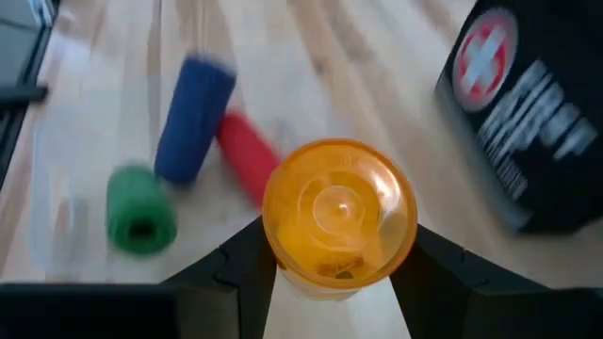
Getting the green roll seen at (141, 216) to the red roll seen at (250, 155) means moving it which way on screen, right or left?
right

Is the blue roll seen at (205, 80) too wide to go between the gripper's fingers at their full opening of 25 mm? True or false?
True

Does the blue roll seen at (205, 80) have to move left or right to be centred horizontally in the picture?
right

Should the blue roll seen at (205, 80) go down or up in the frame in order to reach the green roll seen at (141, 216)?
down

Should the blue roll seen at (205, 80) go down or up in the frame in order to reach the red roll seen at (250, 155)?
down

